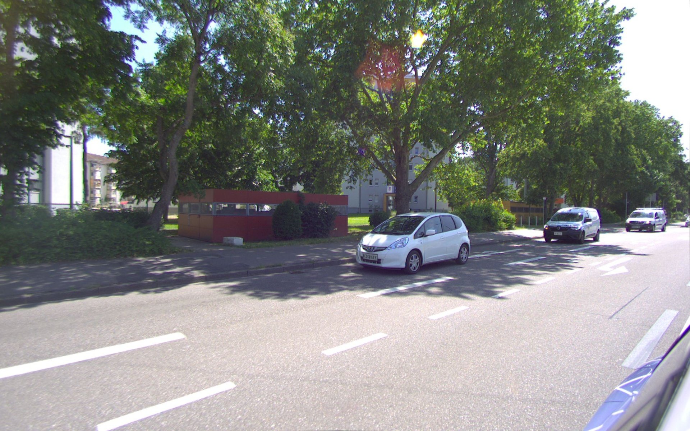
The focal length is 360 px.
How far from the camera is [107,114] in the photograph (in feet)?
35.7

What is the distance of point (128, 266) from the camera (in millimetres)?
8480

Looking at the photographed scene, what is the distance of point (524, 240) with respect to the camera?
18482 millimetres

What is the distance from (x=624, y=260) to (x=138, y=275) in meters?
13.5

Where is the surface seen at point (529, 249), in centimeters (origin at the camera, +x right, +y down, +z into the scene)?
(758, 145, 1430)

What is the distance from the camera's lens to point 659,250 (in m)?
13.9

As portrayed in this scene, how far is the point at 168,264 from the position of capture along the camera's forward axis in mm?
8731

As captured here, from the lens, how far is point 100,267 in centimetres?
825

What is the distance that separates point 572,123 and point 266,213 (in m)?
32.8

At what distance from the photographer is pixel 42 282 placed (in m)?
6.75

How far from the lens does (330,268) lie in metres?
9.63

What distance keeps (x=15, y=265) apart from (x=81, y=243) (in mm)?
1318

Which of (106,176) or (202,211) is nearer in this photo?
(202,211)

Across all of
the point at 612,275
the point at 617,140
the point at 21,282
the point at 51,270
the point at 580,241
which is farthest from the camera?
the point at 617,140

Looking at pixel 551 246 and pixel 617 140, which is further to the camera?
pixel 617 140

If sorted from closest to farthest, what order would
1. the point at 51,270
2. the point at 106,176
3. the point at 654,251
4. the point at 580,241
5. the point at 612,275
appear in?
the point at 51,270
the point at 612,275
the point at 654,251
the point at 580,241
the point at 106,176

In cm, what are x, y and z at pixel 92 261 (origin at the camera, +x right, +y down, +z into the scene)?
(-618, 121, 891)

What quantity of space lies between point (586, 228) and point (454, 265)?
1184 centimetres

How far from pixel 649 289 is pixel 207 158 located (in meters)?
20.9

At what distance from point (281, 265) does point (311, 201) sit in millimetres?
8393

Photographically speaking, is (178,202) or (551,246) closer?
(551,246)

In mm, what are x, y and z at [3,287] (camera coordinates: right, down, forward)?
(-5972, 1295, 6327)

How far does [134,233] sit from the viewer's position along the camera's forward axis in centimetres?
1030
